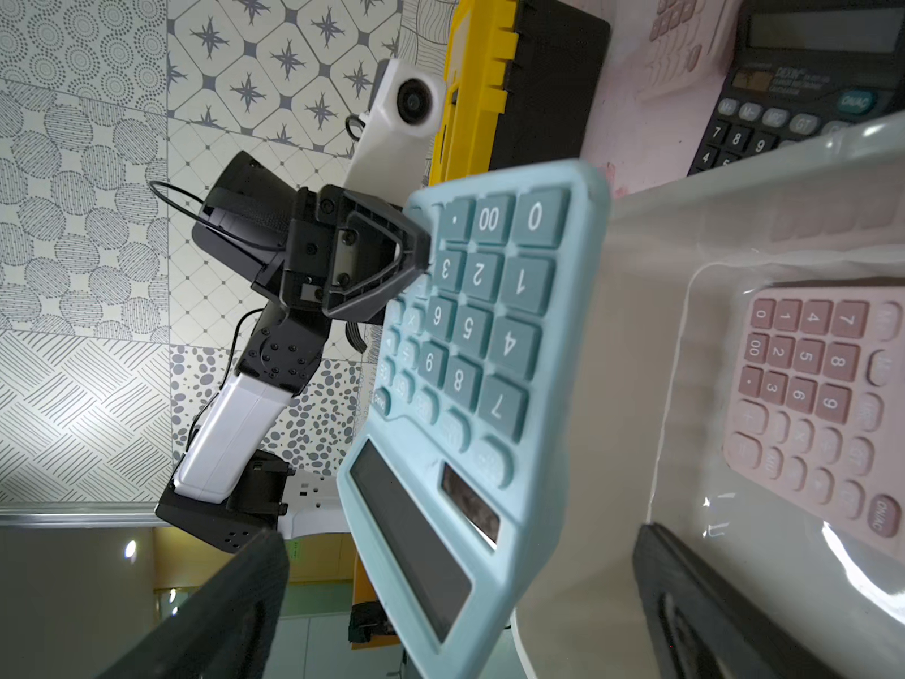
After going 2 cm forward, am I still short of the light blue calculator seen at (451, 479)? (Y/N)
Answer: Y
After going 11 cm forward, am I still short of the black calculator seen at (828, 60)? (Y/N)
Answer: Y
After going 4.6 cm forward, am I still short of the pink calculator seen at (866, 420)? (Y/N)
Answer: Y
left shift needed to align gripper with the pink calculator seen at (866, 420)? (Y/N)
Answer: N
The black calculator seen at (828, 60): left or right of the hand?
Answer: right
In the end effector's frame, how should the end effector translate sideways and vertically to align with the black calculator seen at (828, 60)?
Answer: 21.5 cm right, then 12.1 cm up
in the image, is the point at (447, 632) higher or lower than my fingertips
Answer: lower
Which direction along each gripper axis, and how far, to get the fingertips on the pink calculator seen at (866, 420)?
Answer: 20.5 cm right, then 3.5 cm down, then 9.2 cm forward
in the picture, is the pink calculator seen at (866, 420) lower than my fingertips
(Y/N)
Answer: N
